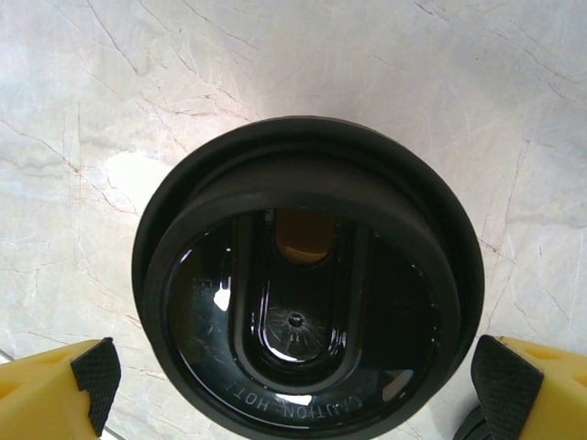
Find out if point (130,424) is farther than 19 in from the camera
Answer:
nope
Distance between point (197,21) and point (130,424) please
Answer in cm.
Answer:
roughly 27.1 cm
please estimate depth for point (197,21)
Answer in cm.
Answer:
roughly 17.3 cm
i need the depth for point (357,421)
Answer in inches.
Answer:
roughly 3.5 in
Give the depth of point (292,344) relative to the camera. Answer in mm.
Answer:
roughly 87 mm
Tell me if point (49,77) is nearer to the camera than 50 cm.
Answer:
yep
